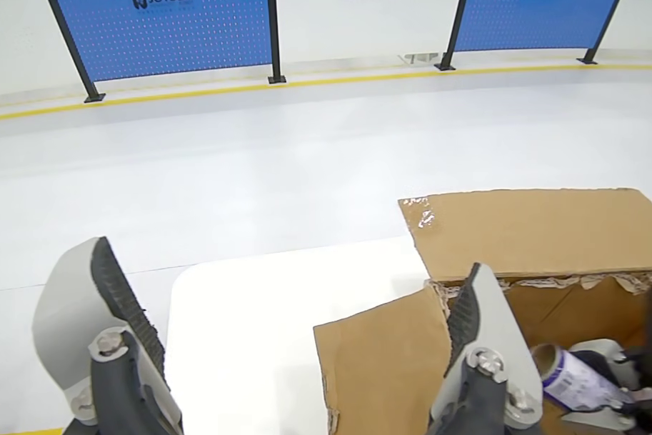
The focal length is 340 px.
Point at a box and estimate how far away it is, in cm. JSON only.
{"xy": [577, 259], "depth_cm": 31.9}
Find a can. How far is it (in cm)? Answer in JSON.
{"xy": [570, 383], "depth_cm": 27.2}
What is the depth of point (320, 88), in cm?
261.5
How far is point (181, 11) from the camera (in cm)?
229.6
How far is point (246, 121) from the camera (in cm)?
228.6
